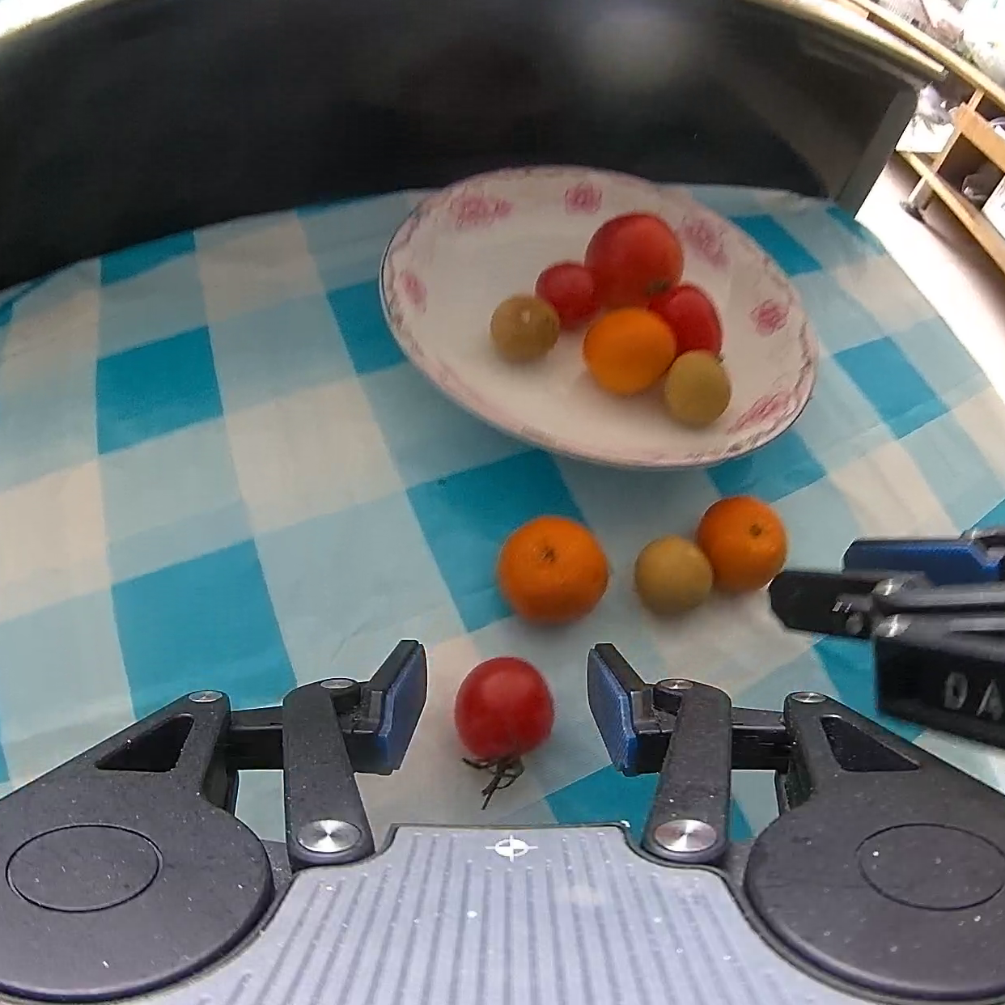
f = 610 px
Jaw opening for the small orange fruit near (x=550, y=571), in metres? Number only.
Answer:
0.033
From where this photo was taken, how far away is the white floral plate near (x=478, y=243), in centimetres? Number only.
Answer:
25.6
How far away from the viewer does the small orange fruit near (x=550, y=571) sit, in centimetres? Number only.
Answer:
17.3
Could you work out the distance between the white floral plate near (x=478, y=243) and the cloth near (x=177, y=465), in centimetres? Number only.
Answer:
16.2
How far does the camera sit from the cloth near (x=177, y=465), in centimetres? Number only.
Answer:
19.8
